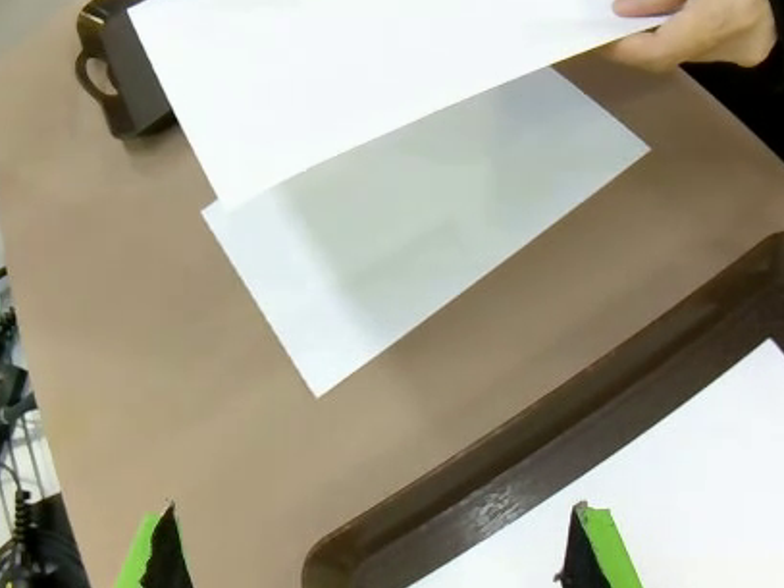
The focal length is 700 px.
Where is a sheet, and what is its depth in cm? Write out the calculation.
Location: (353, 251)
Edge pixels: (259, 305), (573, 85)
Apparent size = √((573 − 259)² + (305 − 85)²) = 383 px
Physical size ≈ 30.1 cm
Depth = focal length × physical size / apparent size = 700 × 30.1 / 383 = 55.0 cm
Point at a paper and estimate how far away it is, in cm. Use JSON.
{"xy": [750, 511], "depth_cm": 35.5}
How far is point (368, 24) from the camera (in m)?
0.375
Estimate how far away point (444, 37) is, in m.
0.359
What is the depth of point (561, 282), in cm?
45.6
